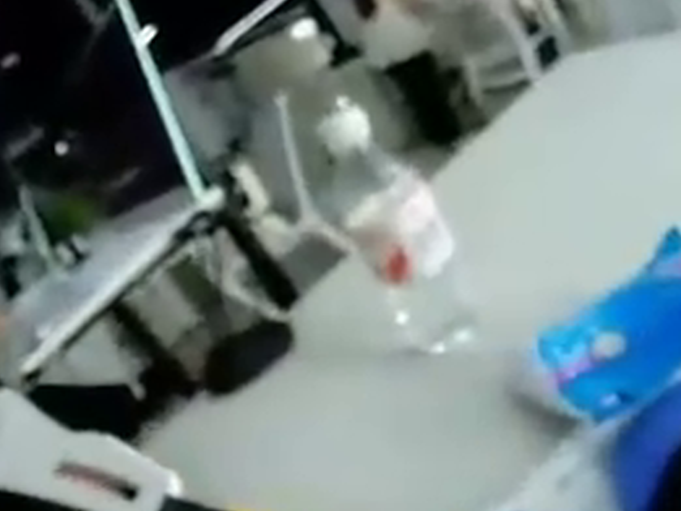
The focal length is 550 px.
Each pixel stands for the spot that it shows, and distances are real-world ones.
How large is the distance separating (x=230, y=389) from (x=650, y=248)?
1.225 ft

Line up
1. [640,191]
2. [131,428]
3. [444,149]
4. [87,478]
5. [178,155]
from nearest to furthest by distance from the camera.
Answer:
[87,478] < [640,191] < [178,155] < [131,428] < [444,149]

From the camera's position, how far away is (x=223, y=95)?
4.41 metres

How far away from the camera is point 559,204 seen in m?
0.49

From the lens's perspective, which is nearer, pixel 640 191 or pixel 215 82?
pixel 640 191

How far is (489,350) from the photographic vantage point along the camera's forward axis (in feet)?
1.17

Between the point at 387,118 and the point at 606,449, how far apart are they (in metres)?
3.97

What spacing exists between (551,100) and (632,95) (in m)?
0.17

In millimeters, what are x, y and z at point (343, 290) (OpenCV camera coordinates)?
(3, 36, 570)

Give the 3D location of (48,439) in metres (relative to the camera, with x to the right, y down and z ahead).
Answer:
(-0.085, 0.052, 0.139)

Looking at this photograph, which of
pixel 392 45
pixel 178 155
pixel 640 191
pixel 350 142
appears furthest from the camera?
pixel 392 45

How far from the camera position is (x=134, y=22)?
0.51 m

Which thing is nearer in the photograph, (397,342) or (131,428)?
(397,342)

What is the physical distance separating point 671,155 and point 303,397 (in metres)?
0.42

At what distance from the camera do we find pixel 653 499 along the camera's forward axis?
18.7 cm

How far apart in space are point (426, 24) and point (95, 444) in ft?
11.00

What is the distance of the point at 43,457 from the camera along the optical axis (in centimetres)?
13.4

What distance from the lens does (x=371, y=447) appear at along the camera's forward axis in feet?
1.08

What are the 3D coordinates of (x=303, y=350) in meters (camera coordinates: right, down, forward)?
(-0.032, 0.085, 0.493)

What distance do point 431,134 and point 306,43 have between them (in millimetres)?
1360

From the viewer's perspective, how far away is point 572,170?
543 millimetres

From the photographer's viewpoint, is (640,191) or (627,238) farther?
(640,191)

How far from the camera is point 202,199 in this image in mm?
531
